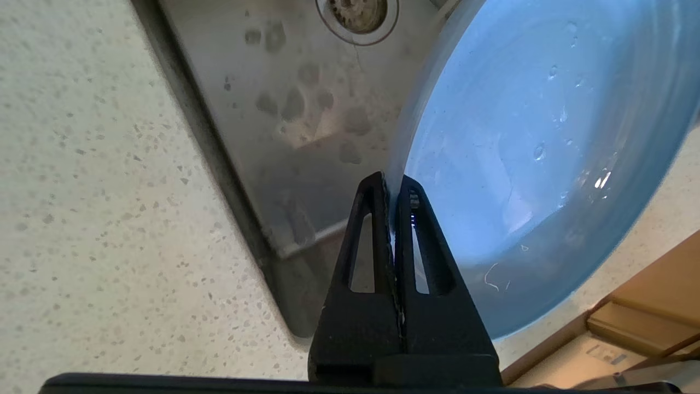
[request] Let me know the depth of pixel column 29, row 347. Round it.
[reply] 0.20 metres.
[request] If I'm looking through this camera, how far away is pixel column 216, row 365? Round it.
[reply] 0.23 metres.
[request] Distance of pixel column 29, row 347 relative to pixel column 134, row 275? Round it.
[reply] 0.07 metres.
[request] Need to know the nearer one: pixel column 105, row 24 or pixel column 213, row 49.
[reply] Pixel column 105, row 24.
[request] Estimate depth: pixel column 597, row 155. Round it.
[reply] 0.21 metres.
